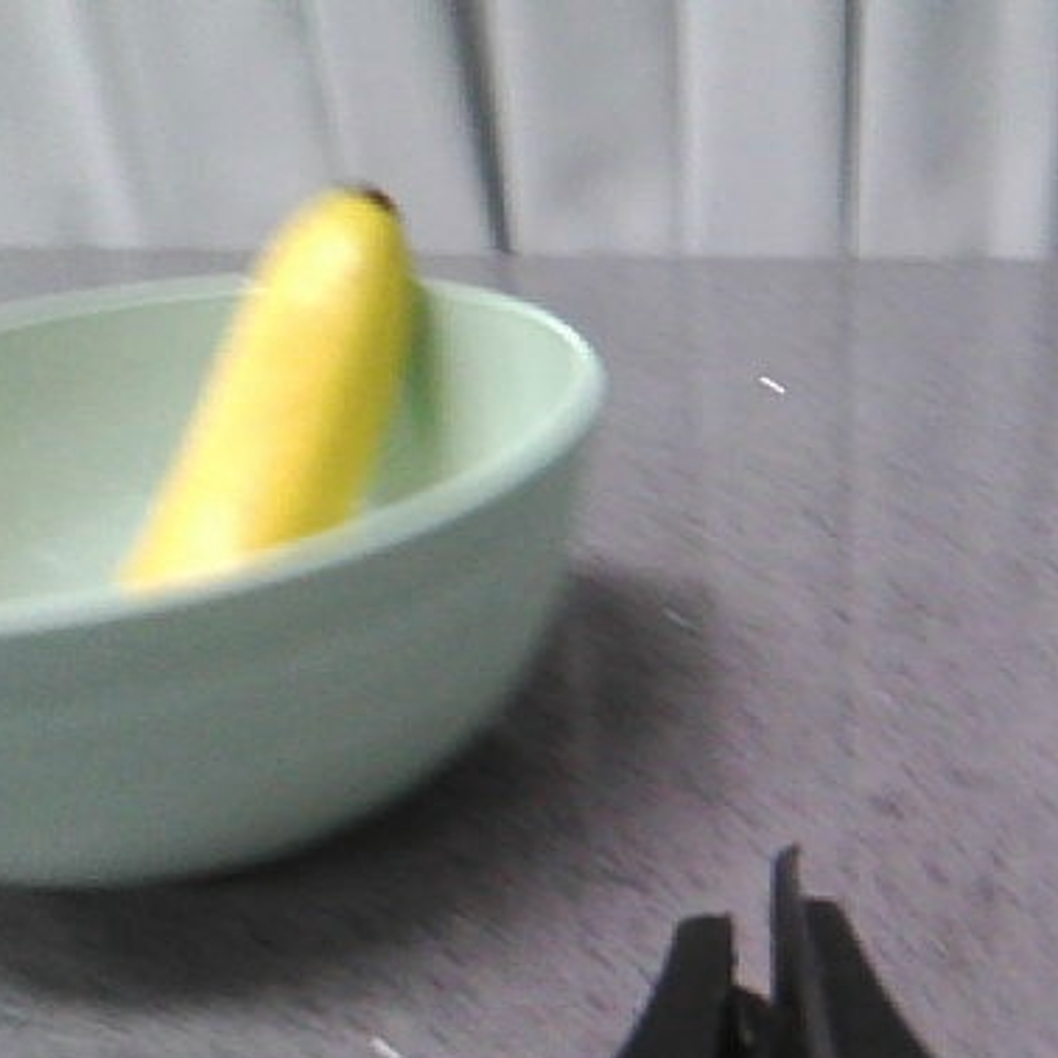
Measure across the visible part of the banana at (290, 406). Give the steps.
Real span ~ 4.4 cm
Edge pixels: (211, 371), (380, 446)
Span in pixels = sqrt((380 - 211)**2 + (446 - 371)**2) = 185 px
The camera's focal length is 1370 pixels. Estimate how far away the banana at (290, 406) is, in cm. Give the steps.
Depth = focal length * real span / span in pixels = 1370 * 4.4 / 185 = 32.6 cm
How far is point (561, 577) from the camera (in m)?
0.30
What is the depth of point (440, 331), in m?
0.37
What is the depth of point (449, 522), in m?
0.24
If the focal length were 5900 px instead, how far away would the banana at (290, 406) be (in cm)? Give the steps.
Depth = focal length * real span / span in pixels = 5900 * 4.4 / 185 = 140.3 cm
